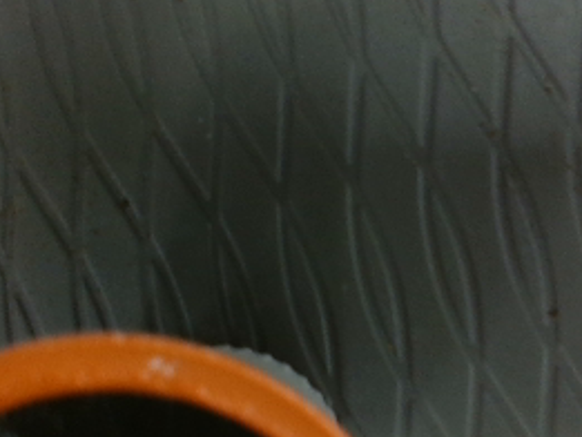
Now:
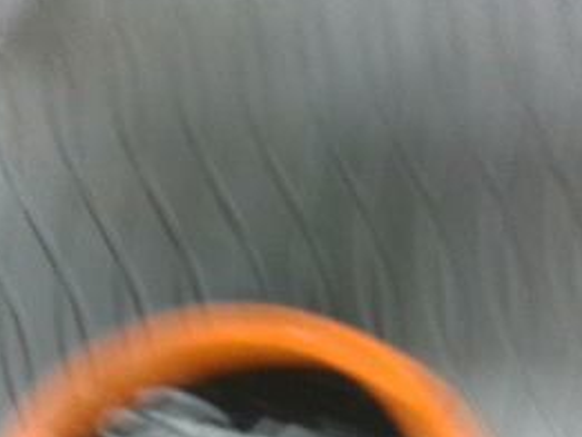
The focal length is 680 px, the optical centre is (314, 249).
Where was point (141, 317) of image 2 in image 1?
[31, 334]
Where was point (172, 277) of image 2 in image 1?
[63, 286]
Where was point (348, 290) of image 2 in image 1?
[266, 288]
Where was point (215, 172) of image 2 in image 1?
[102, 162]
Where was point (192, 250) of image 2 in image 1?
[84, 254]
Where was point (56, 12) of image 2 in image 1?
out of view
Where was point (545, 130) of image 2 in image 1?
[476, 89]
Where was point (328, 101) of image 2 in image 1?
[227, 71]
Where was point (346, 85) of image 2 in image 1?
[246, 52]
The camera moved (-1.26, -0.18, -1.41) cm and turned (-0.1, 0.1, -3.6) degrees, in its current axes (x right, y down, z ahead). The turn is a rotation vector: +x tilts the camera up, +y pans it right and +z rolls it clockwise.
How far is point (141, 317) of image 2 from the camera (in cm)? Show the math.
Match in image 1: (31, 334)
Lens distortion: small
Without the rotation = (31, 334) rotated by (0.1, -0.1, 3.6) degrees = (25, 315)
Parallax in x = 25 - 141 = -116 px
Pixels from centre = 25 - 314 = -289 px
Depth = (focal length * move right - pixels from centre * move ahead) / parallax = (680 * (-1.26) - (-289) * (-1.41)) / (-116) = (-856.8 - 407.49) / (-116) = -1264.29 / (-116) = 10.9 cm
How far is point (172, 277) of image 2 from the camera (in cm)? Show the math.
Match in image 1: (63, 286)
Lens distortion: small
Without the rotation = (63, 286) rotated by (0.1, -0.1, 3.6) degrees = (60, 269)
Parallax in x = 60 - 172 = -112 px
Pixels from centre = 60 - 314 = -254 px
Depth = (focal length * move right - pixels from centre * move ahead) / parallax = (680 * (-1.26) - (-254) * (-1.41)) / (-112) = (-856.8 - 358.14) / (-112) = -1214.94 / (-112) = 10.8 cm
